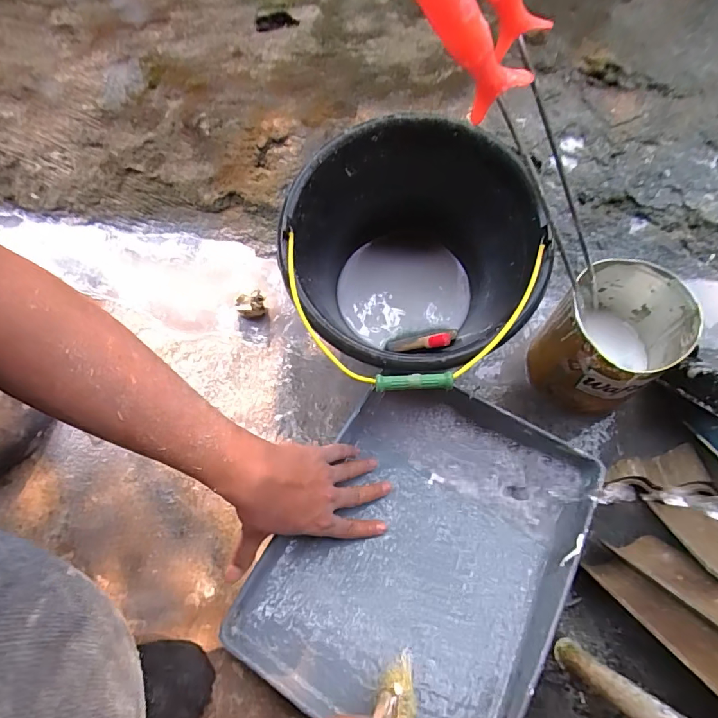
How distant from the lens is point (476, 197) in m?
0.543

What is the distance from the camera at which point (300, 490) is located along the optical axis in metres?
0.410

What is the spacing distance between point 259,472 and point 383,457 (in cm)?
22.1

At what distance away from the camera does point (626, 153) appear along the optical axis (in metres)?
0.721

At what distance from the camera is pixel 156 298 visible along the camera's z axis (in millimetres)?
708

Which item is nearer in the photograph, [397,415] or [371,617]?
[371,617]

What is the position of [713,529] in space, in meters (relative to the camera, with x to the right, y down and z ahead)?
(0.379, 0.182, 0.468)

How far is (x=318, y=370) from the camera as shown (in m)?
0.636

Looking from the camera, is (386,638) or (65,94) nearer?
(386,638)

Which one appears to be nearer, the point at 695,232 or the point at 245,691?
the point at 245,691

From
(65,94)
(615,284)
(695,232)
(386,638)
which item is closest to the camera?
(386,638)

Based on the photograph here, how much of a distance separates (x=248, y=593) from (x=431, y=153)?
0.531 meters

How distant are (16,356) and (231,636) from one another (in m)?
0.329

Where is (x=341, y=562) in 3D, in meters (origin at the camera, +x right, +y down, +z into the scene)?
(-0.019, 0.227, 0.489)

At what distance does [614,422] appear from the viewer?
62.2 cm

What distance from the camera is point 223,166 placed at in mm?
734

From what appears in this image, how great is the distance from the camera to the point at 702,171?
2.321 feet

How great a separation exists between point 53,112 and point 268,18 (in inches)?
16.99

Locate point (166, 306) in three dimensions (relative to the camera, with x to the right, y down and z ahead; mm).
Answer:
(-310, -85, 702)

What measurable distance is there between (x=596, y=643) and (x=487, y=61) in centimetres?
53.9

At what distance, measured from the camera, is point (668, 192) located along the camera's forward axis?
27.79 inches

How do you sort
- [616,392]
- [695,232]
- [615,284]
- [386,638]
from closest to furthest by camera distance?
[386,638] → [616,392] → [615,284] → [695,232]

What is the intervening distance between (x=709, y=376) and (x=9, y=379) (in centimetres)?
69.1
